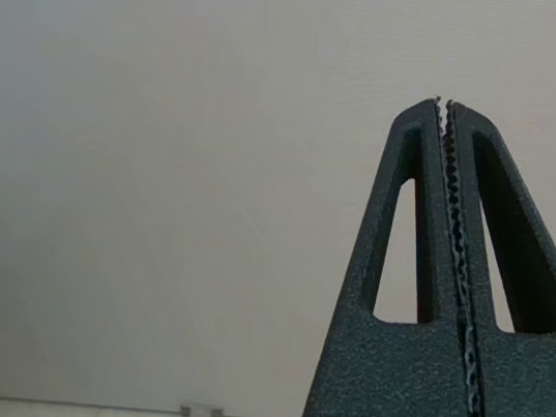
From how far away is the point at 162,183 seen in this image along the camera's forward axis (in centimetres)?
63.0

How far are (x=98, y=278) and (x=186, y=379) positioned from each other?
0.186 meters

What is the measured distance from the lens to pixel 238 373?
31.88 inches

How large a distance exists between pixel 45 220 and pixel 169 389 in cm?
28.9

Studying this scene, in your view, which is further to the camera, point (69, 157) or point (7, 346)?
point (7, 346)

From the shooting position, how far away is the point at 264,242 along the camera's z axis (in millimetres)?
658

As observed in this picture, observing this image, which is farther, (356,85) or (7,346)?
(7,346)

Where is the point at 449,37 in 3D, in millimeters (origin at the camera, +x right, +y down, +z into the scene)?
(130, -130, 484)

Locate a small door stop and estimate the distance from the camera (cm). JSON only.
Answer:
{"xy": [198, 413], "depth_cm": 86.6}

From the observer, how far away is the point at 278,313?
72.6cm

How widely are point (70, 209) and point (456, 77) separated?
0.388 meters

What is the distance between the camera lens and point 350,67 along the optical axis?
51.7 centimetres

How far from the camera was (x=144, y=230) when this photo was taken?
2.208 ft

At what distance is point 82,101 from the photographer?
58.5cm

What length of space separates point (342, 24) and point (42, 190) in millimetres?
337

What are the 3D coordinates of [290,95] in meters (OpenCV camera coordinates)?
(0.011, -0.093, 0.545)

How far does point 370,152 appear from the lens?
568 mm

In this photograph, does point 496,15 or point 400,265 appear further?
point 400,265
